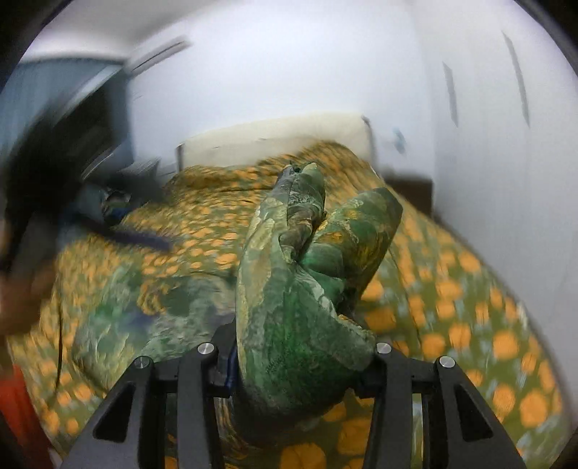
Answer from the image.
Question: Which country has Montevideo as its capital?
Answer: Uruguay

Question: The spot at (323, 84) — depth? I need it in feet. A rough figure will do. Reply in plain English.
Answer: I'd estimate 5 feet.

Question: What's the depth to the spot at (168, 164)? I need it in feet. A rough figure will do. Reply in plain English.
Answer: About 7 feet.

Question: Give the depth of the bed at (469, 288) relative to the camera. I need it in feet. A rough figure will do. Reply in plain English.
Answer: Approximately 1 foot.

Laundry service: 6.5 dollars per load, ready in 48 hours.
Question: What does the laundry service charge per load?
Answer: It charges 6.5 dollars per load.

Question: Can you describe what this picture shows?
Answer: A gripper with two dark fingers holds up a bunched green patterned cloth in a bedroom, with a large bed covered in a patterned spread behind it.

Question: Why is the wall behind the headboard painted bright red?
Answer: The wall behind the headboard is not red; it is a pale white or grey.

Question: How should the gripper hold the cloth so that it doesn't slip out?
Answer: Pinch a thick fold firmly.

